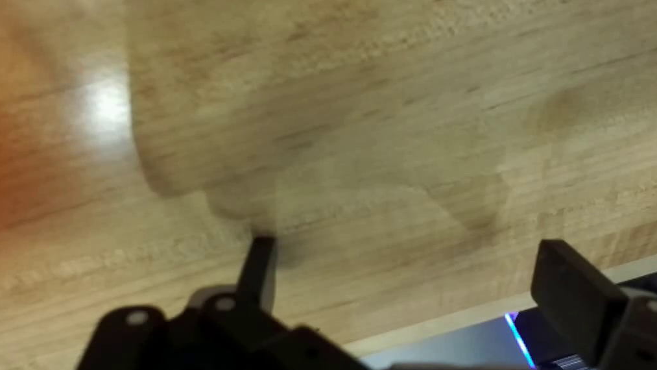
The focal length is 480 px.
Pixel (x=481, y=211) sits 16.2 cm from the camera.
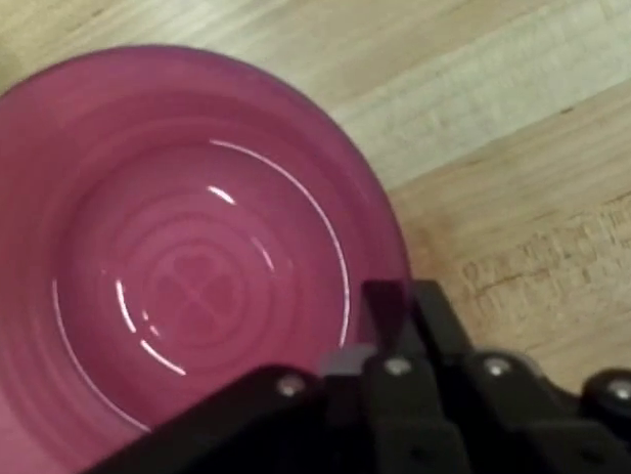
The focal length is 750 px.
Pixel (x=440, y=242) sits 20.1 cm from the camera.
